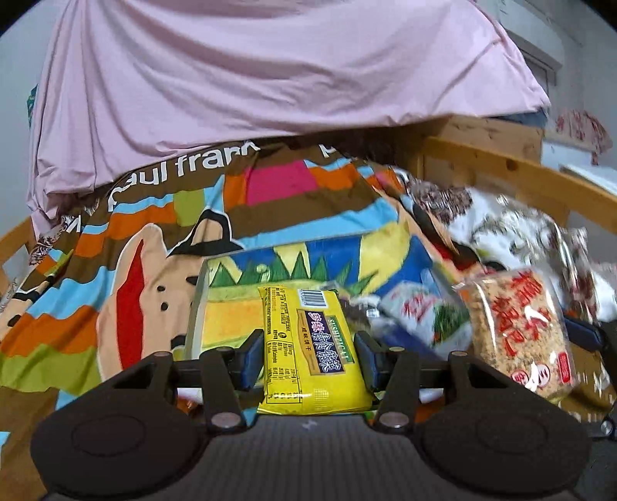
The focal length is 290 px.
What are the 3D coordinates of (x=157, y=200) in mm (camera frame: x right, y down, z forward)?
(-315, -139, 516)

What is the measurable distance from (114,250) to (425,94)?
0.762m

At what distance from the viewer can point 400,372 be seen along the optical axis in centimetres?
8.3

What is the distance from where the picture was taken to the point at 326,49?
0.523 m

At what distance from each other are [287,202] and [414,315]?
0.337m

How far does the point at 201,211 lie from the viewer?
0.519 meters

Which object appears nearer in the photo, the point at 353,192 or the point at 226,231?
the point at 226,231

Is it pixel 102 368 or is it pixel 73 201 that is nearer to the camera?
pixel 102 368

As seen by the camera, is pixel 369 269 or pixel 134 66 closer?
pixel 369 269

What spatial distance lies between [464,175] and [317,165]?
34.8 centimetres

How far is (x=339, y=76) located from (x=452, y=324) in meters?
0.575

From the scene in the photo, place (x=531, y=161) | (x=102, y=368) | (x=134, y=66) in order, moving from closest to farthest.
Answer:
1. (x=102, y=368)
2. (x=531, y=161)
3. (x=134, y=66)

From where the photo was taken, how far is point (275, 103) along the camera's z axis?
590 millimetres

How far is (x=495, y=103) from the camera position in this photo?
53.0 centimetres

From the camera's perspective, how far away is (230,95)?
1.918ft

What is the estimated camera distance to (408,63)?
535 millimetres

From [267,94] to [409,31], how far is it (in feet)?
1.298

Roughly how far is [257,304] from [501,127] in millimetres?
597

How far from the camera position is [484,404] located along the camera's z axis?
0.057 m

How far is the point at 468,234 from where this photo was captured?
0.448 m

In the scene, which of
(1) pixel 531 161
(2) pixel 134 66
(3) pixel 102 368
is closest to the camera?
(3) pixel 102 368

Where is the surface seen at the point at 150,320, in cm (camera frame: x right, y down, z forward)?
(-23.4, 7.7, 36.6)

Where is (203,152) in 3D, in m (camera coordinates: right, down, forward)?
(-0.245, -0.264, 0.585)
